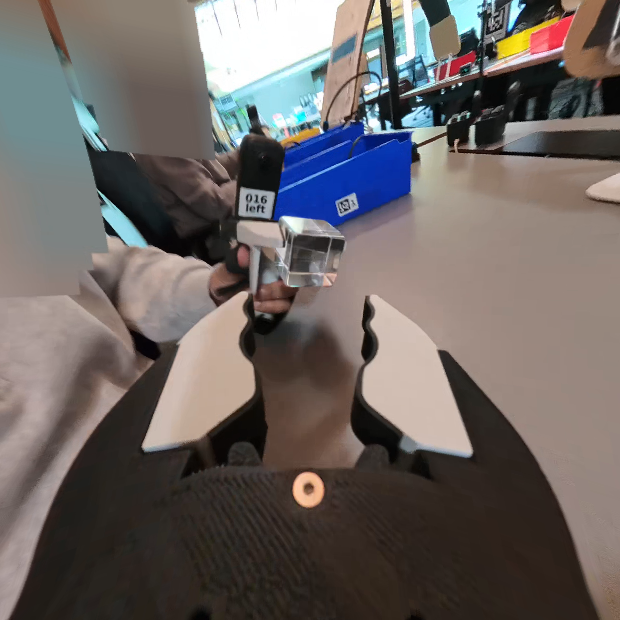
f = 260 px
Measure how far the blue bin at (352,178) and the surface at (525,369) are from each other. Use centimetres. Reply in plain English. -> I get 39.9 cm.
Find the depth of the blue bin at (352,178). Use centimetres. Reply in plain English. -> 46.2 cm, roughly.
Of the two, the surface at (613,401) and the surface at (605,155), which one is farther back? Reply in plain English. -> That would be the surface at (605,155).
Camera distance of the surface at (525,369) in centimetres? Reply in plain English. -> It's roughly 18.4 cm from the lens.
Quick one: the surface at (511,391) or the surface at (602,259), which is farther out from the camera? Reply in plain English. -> The surface at (602,259), I'd say.
